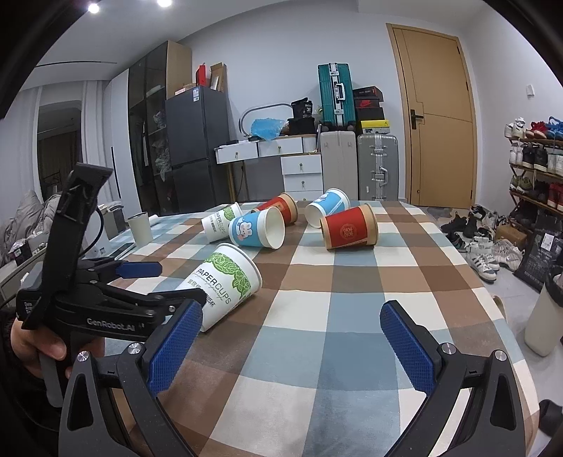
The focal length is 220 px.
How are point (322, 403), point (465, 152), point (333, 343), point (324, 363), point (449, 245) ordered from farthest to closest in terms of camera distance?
point (465, 152), point (449, 245), point (333, 343), point (324, 363), point (322, 403)

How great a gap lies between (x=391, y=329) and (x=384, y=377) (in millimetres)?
83

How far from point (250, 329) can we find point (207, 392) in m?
0.083

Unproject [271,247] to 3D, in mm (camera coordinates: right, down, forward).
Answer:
(-16, 32, 368)

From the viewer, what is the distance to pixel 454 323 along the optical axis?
156mm

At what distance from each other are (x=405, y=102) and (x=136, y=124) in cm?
320.4

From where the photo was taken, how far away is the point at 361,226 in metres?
0.319

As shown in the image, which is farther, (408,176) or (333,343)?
(408,176)

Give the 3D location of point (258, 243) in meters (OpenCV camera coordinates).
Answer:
(-0.040, 0.026, 0.368)

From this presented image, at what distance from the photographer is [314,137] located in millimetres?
1755

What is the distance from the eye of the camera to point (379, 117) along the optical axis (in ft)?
5.172

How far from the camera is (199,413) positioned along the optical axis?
0.112 meters

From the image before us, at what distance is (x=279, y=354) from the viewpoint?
0.556 feet

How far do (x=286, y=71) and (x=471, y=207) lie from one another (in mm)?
2555

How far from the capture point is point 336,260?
31.8cm

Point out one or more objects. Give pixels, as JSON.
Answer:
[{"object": "white bin", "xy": [544, 316]}]

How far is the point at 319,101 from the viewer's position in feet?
6.392

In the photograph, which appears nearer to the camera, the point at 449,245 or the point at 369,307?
the point at 369,307
